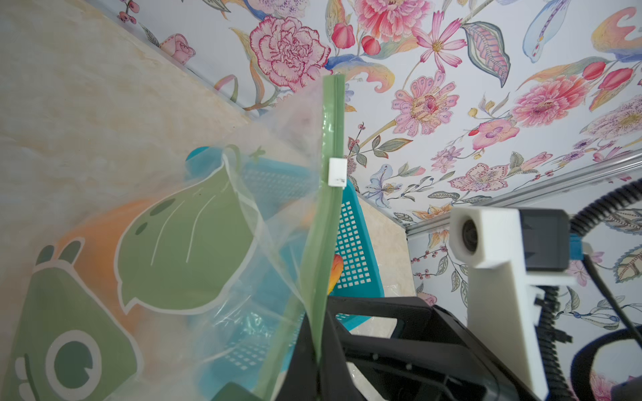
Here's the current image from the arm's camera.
Q: Tell me the distance between the point at 106,111 and the point at 382,182. Use centimeters.
A: 65.3 centimetres.
Q: Camera-wise, the point at 257,72 or the point at 108,103, which is closer?
A: The point at 108,103.
Q: Range to the point at 382,182? Use centimeters.
A: 72.6 centimetres.
Q: How far from the camera would you say the point at 63,106 is? Use centimeters.
A: 28.4 centimetres.
Q: Let me know whether the point at 179,31 is farther from the camera than 70 centimetres. Reply YES or NO.
A: NO.
